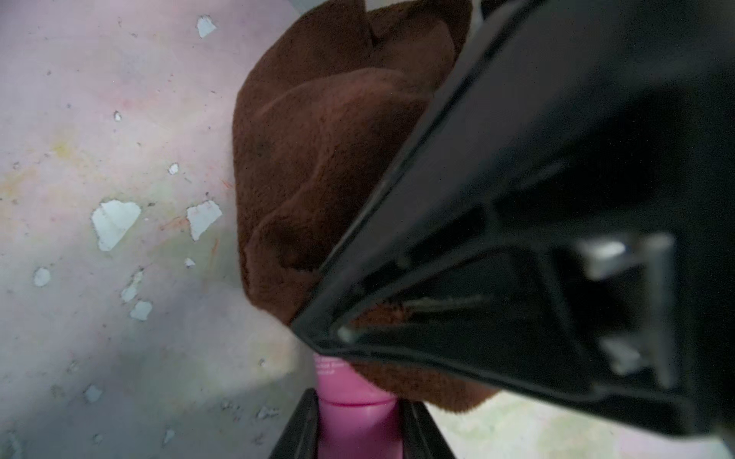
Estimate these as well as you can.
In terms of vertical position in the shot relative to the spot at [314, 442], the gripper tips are further up.
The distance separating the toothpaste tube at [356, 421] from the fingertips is 0.6 in.
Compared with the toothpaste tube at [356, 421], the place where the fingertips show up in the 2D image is higher.
